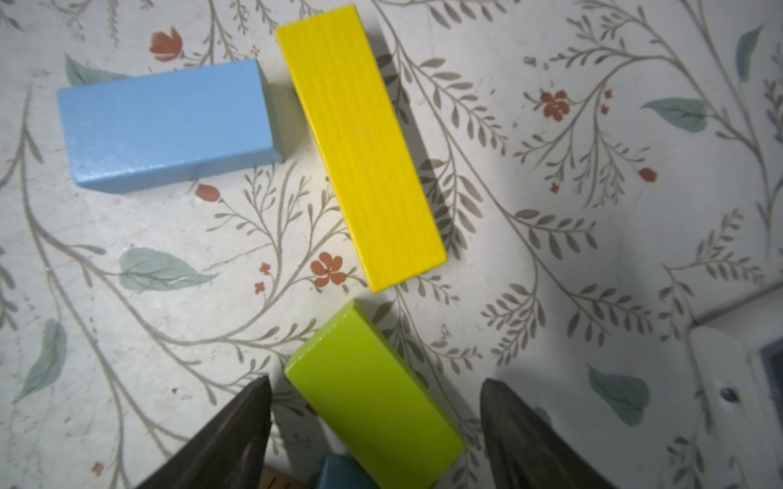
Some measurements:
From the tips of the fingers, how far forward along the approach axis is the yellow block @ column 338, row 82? About 4 cm, forward only.
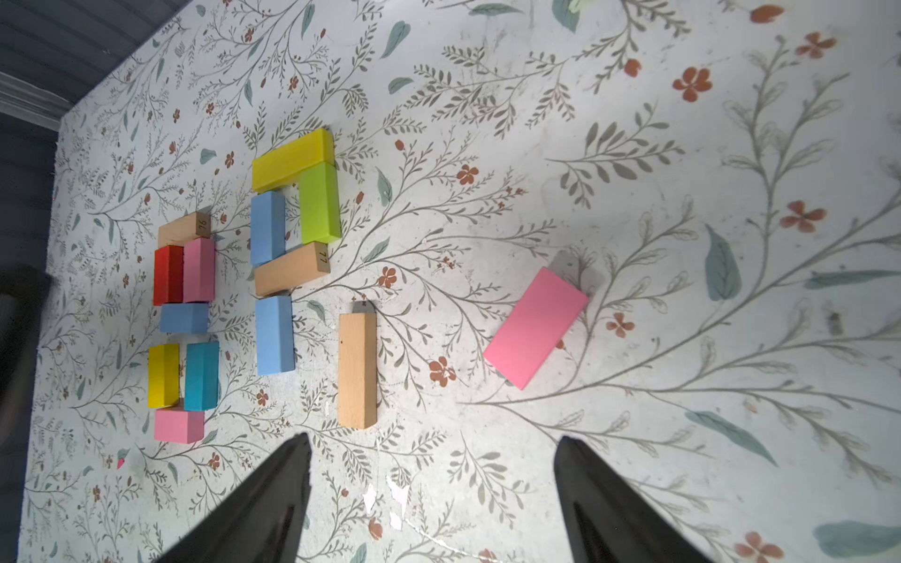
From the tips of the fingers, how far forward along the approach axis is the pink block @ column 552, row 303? About 9 cm, forward only.
